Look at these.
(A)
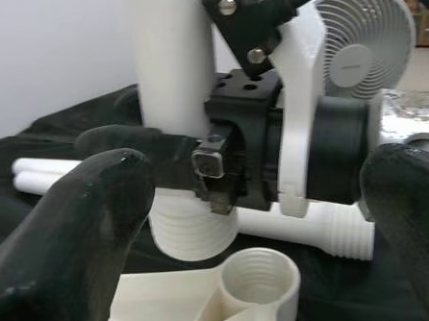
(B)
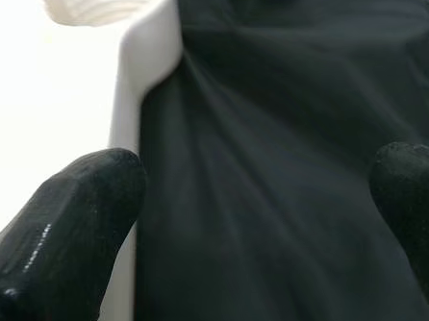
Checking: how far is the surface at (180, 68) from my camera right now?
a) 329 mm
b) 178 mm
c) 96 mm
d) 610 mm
b)
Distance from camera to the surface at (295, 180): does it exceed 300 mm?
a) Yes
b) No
b)
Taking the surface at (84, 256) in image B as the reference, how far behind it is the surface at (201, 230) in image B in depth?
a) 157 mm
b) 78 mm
b)
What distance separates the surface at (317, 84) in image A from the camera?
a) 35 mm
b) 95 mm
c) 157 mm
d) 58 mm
c)
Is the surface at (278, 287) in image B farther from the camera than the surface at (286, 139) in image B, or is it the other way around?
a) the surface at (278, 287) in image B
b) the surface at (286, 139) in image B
b)
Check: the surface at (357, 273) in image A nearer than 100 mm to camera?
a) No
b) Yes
a)
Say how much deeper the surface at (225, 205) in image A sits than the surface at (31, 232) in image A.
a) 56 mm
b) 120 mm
b)
